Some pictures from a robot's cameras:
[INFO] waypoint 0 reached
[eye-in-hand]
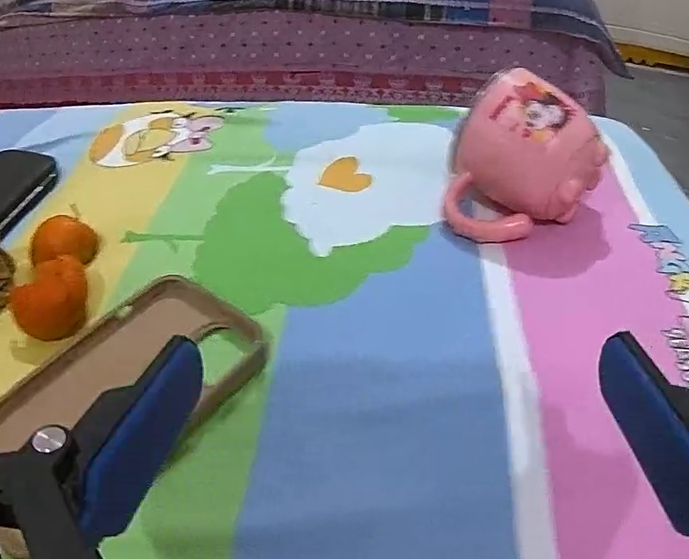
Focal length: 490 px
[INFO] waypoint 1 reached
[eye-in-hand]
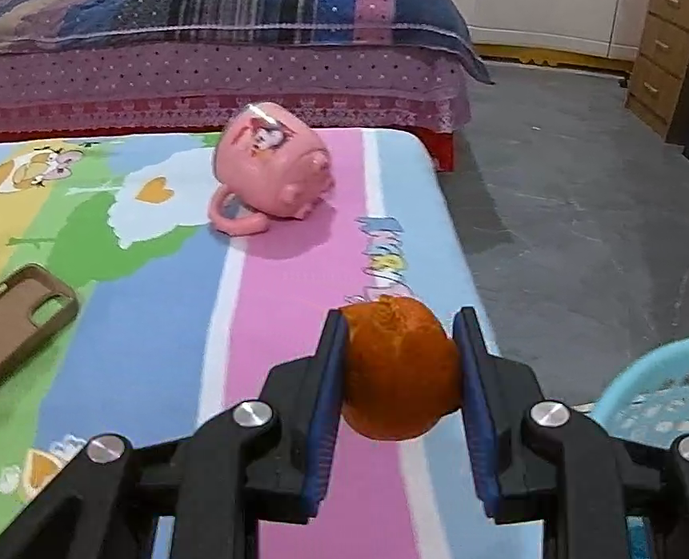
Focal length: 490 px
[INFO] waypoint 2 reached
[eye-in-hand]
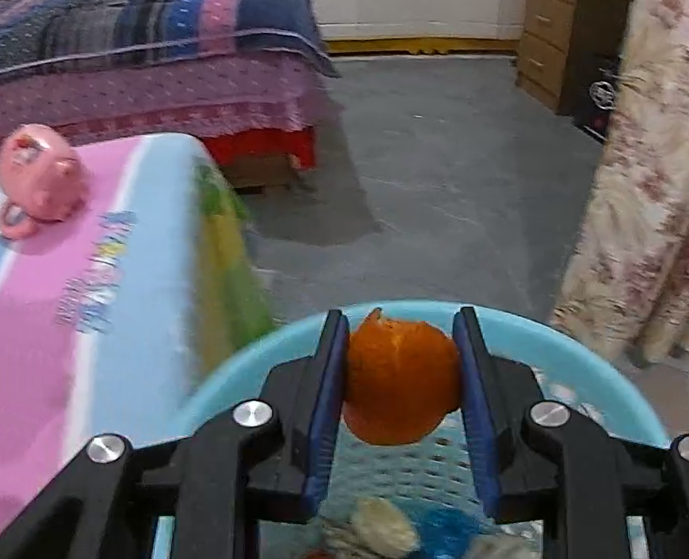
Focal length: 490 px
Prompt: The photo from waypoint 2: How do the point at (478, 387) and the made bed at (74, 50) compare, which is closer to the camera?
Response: Looks like the point at (478, 387).

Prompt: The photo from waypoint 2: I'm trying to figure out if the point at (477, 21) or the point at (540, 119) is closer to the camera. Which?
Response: I'd say the point at (540, 119).

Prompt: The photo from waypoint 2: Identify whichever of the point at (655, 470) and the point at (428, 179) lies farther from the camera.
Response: The point at (428, 179) is further away.

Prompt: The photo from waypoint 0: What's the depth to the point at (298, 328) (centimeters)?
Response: The depth is 22.3 centimetres.

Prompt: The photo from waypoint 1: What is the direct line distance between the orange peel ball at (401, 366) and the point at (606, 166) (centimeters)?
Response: Straight line: 164.2 centimetres.

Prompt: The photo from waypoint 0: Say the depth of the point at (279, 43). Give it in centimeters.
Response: Its depth is about 94.0 centimetres.

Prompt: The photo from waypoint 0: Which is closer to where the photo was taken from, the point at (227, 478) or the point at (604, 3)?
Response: The point at (227, 478) sits closer.

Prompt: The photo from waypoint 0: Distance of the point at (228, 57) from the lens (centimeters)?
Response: Approximately 97.6 centimetres.

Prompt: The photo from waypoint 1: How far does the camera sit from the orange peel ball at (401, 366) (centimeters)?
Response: The depth is 10.5 centimetres.

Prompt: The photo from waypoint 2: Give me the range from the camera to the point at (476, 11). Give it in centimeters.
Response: 227.3 centimetres.

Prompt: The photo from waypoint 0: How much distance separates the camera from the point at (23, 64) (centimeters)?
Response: Close to 104.8 centimetres.

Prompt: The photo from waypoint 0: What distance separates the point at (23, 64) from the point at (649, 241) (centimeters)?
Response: Around 144.0 centimetres, point to point.

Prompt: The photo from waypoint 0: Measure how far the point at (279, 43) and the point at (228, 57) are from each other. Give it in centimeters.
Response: Looks like 12.5 centimetres.

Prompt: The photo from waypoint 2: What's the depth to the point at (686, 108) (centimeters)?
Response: Around 44.8 centimetres.

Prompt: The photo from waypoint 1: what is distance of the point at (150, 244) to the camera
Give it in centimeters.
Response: It's about 35.5 centimetres away.

